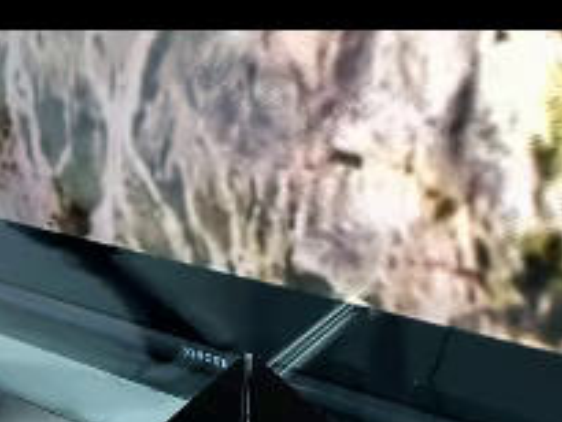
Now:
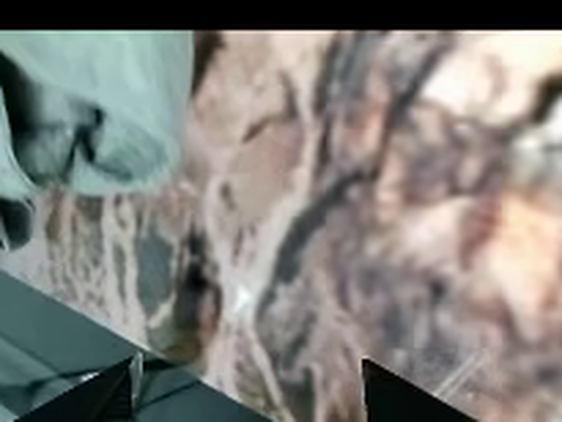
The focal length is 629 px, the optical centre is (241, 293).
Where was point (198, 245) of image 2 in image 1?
[83, 91]
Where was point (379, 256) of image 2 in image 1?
[211, 56]
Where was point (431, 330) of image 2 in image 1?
[253, 102]
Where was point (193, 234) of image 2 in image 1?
[78, 83]
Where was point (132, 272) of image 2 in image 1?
[36, 132]
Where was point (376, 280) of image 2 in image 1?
[211, 76]
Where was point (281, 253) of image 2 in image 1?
[143, 78]
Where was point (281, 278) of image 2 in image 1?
[146, 98]
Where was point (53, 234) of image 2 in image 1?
out of view
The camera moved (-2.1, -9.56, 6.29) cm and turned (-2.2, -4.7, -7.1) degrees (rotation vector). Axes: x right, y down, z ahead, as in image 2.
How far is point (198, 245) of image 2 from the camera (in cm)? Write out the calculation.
Same point in image 1: (83, 91)
Lens distortion: small
Corrected for the turn = (83, 91) rotated by (2.2, 4.7, 7.1) degrees = (162, 53)
Parallax in y = 53 − 245 = -192 px
Pixels from centre = 53 − 293 = -240 px
Depth = (focal length × move down − pixels from centre × move ahead) / parallax = (629 × (-9.56) − (-240) × 6.29) / (-192) = (-6013.24 − (-1509.6)) / (-192) = -4503.64 / (-192) = 23.5 cm
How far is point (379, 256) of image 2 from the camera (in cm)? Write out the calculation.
Same point in image 1: (211, 56)
Lens distortion: small
Corrected for the turn = (211, 56) rotated by (2.2, 4.7, 7.1) degrees = (294, 29)
Parallax in y = 29 − 256 = -227 px
Pixels from centre = 29 − 293 = -264 px
Depth = (focal length × move down − pixels from centre × move ahead) / parallax = (629 × (-9.56) − (-264) × 6.29) / (-227) = (-6013.24 − (-1660.56)) / (-227) = -4352.68 / (-227) = 19.2 cm
